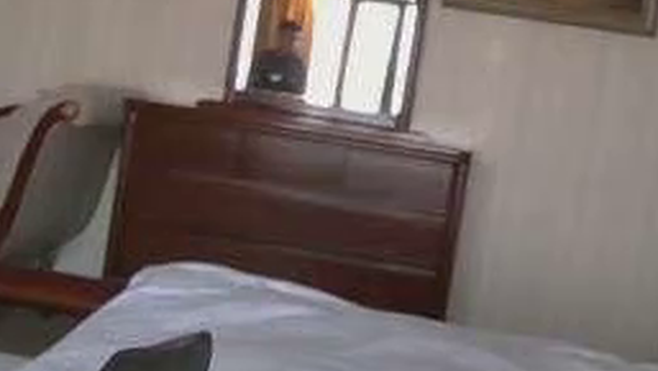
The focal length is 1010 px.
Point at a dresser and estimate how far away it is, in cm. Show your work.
Position in the image: (288, 211)
Endpoints: (118, 181), (459, 221)
Apparent size = √((459 − 118)² + (221 − 181)²) = 343 px
True size ≈ 110.2 cm
Depth = focal length × true size / apparent size = 1010 × 110.2 / 343 = 324.5 cm
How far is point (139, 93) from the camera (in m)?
3.704
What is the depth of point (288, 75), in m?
3.647
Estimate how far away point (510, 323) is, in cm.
363.1
